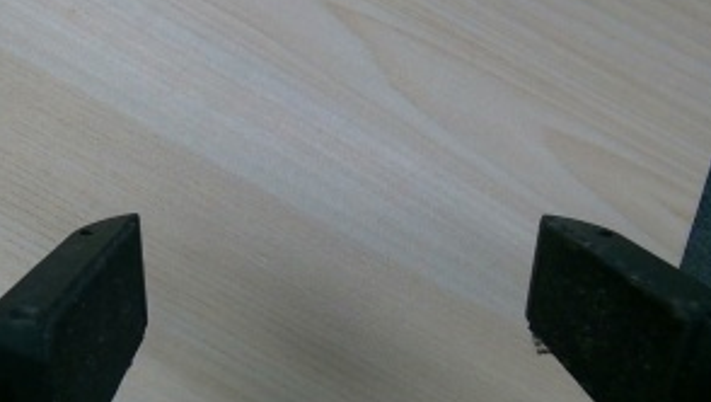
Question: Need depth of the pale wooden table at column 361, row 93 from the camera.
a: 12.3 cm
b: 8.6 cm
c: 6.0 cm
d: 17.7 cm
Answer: d

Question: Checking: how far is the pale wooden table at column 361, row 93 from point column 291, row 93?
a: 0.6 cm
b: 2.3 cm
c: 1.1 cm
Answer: b

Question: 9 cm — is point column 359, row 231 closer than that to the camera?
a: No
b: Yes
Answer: a

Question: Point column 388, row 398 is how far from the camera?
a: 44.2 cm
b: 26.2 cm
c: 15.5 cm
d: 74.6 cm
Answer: c

